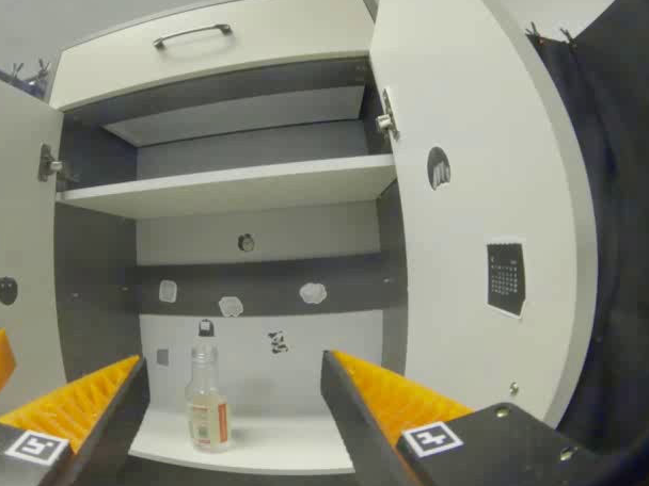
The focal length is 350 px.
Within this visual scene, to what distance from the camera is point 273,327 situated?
68.3cm

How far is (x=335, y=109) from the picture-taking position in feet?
1.823

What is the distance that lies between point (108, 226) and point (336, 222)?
0.450 meters

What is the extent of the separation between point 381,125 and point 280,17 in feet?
0.748

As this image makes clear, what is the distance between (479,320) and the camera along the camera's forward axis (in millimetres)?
206

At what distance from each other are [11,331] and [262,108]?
1.774ft

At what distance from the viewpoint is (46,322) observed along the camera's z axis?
346mm

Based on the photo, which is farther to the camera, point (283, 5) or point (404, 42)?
point (283, 5)

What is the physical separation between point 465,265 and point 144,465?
64.5cm

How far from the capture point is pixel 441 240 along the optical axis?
27.7 centimetres

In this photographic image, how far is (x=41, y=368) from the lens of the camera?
1.041ft

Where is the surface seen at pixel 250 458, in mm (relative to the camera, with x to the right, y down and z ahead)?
(-90, 417, 461)

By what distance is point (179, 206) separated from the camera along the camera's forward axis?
543mm

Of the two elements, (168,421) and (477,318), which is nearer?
(477,318)

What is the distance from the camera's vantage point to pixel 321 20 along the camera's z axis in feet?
1.225

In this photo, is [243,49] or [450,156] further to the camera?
[243,49]

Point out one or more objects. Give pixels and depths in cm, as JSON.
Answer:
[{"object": "bottle", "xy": [206, 404], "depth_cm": 45.6}]

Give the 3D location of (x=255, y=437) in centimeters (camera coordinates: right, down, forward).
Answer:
(-9.9, 42.3, 54.5)
